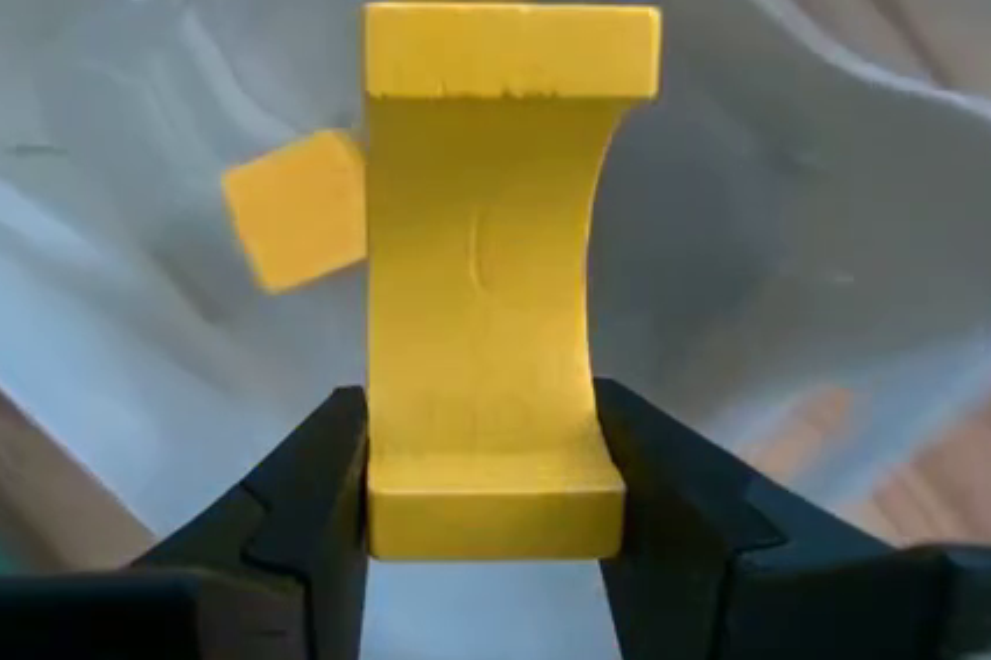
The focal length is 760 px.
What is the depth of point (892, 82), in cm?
11.9
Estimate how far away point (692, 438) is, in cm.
8.4
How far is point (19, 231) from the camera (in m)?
0.17
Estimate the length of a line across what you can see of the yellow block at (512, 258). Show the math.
Actual span ≈ 6.0 cm
Opposite edges: (512, 5), (512, 556)
Span in pixels = 556 − 5 = 551 px
